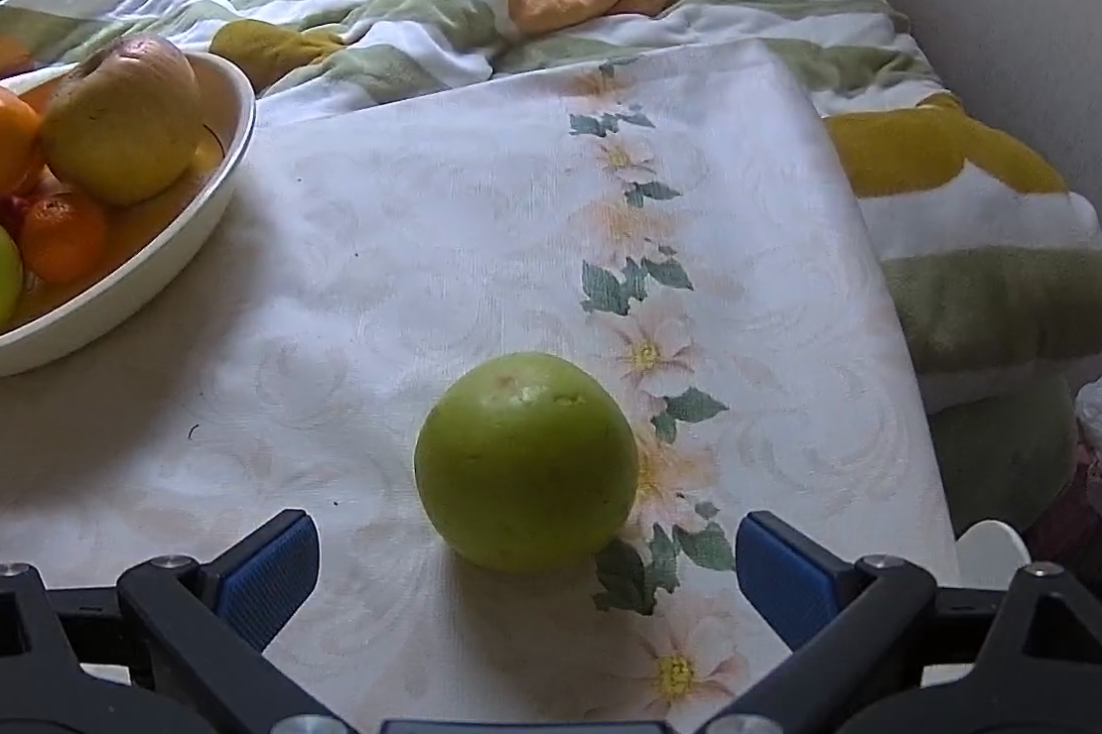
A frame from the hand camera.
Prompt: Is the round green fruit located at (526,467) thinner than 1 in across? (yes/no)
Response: no

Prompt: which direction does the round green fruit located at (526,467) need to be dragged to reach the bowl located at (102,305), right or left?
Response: left

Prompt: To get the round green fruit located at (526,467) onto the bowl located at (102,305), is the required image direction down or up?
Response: up

